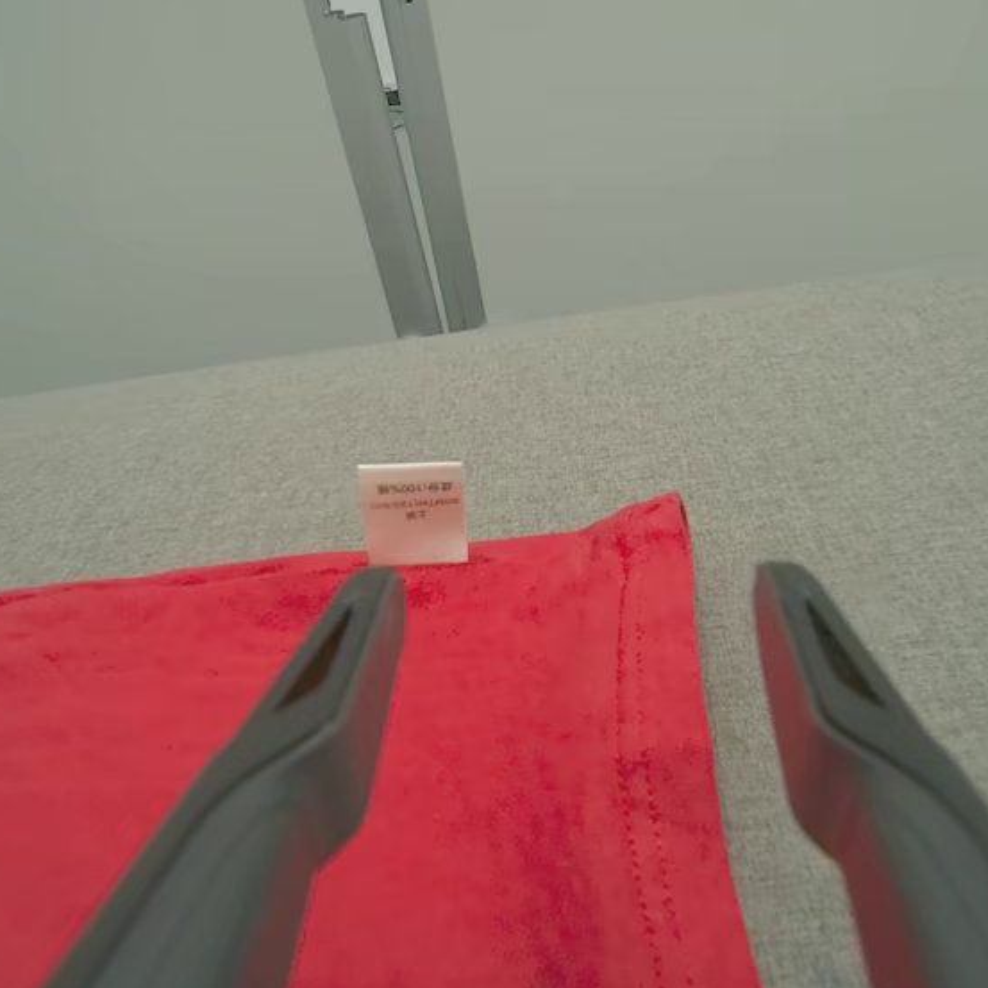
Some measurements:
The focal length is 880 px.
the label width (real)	2.6 centimetres
